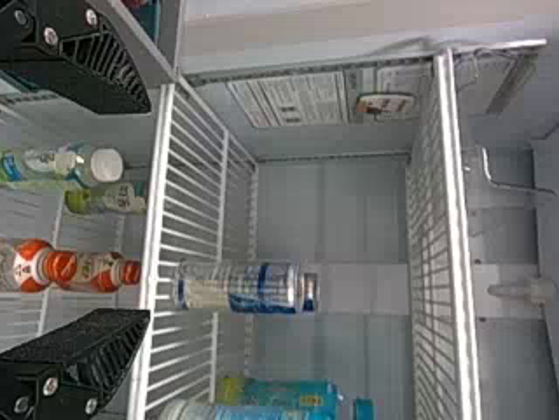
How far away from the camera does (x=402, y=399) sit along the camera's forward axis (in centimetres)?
60.3

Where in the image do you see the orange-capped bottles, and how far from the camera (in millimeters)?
(7, 265), 452 millimeters

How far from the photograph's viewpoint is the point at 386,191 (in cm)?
67.5

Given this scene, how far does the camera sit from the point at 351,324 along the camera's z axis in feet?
2.106

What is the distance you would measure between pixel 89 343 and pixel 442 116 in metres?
0.321

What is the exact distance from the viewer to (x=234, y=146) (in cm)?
61.1

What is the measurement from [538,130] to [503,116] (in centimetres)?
8.4

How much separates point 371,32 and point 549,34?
167mm

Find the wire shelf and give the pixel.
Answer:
[159, 217]

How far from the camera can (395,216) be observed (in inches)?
26.13

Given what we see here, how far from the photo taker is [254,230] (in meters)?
0.699

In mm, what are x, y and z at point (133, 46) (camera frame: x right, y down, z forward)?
(-116, -130, 302)

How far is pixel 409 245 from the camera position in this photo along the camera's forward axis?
24.88 inches

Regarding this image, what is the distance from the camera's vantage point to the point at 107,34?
0.439 feet

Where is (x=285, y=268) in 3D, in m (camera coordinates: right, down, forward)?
(0.006, 0.059, 0.382)

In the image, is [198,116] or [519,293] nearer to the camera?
[198,116]

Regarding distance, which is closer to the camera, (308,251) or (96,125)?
(96,125)

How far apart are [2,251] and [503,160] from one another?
74.9cm
